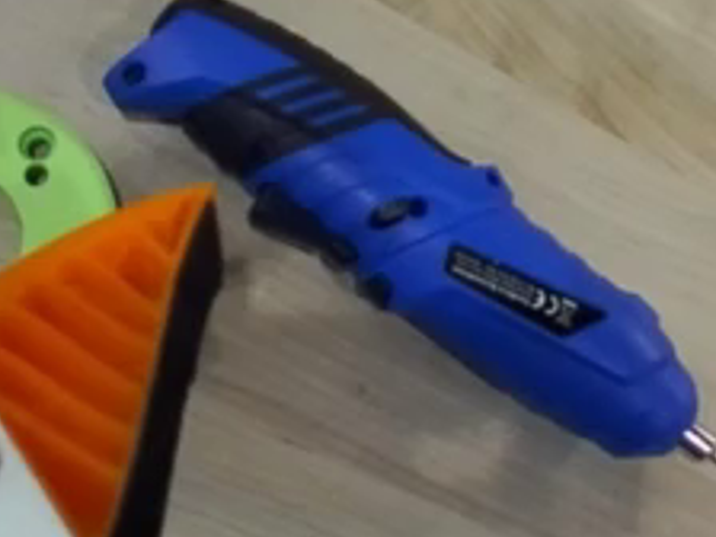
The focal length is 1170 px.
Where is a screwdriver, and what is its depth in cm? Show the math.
Location: (413, 222)
Opposite edges: (391, 308), (491, 168)
Size in pixels = sqrt((491 - 391)**2 + (308 - 168)**2) = 172 px
True size ~ 5.1 cm
Distance from the camera = focal length * true size / size in pixels = 1170 * 5.1 / 172 = 34.7 cm
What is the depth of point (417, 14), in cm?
39.6
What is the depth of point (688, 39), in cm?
42.4
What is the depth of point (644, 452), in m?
0.36
